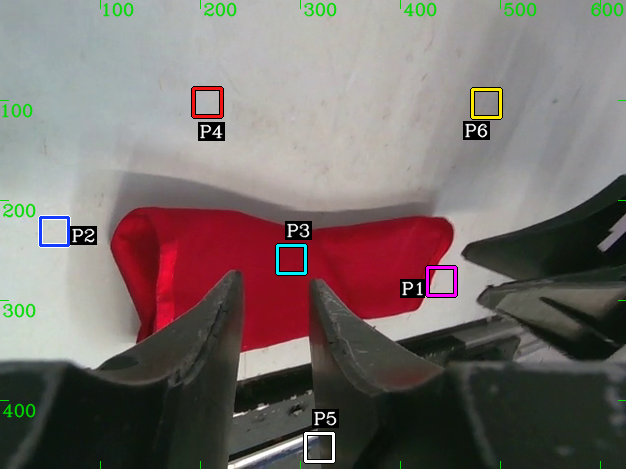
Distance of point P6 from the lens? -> 34.6 centimeters.
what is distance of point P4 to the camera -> 18.9 centimeters.
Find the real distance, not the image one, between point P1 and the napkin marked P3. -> 22.8 centimeters.
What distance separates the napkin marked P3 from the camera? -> 23.7 centimeters.
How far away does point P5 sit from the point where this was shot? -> 37.9 centimeters.
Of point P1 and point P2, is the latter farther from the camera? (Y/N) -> N.
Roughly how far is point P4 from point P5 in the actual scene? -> 32.2 centimeters.
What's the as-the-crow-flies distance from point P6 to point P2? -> 32.1 centimeters.
